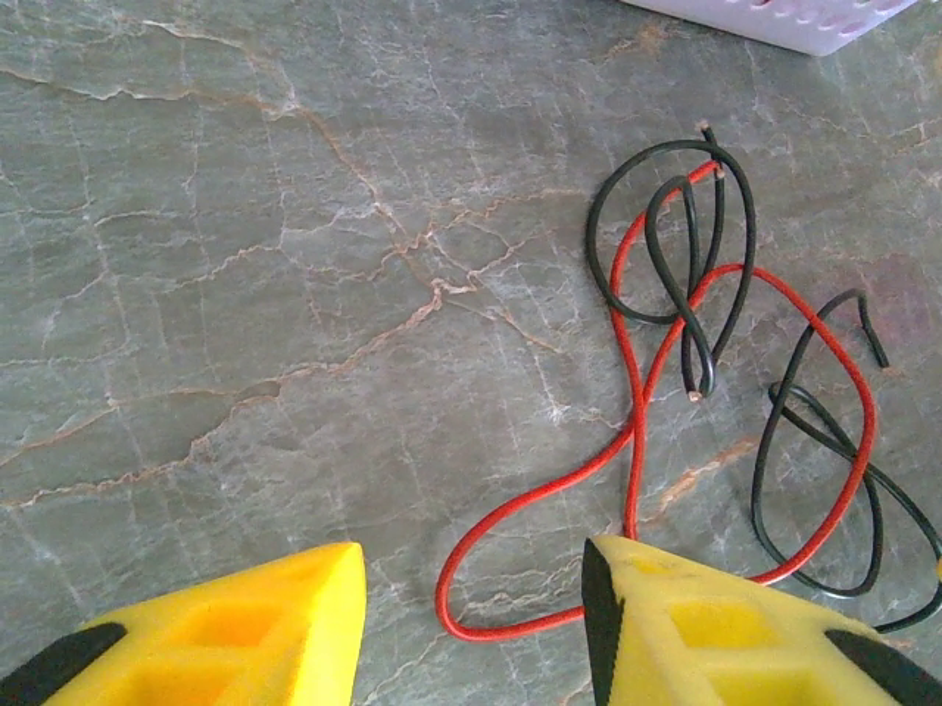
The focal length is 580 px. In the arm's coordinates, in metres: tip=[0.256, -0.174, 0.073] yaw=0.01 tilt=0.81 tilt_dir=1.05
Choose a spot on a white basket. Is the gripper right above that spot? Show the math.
White basket: pixel (816, 28)
Spot straight below the gripper: (358, 539)
Error right in the image ~ 0.192 m
Error up in the image ~ 0.210 m
Image right, in the arm's axes = (cos(yaw), sin(yaw)) = (cos(0.01), sin(0.01)) = (1.000, 0.010)
Image up, in the arm's axes = (-sin(yaw), cos(yaw)) = (-0.010, 1.000)
Move = error right * image right + error up * image up = 0.192 * (1.000, 0.010) + 0.210 * (-0.010, 1.000) = (0.190, 0.212) m
Goal = tip + move = (0.256, -0.174) + (0.190, 0.212) = (0.446, 0.038) m
Distance to move = sqrt(0.190**2 + 0.212**2) = 0.285 m
Lined up (within 0.02 m)? 0.285 >= 0.02, so no
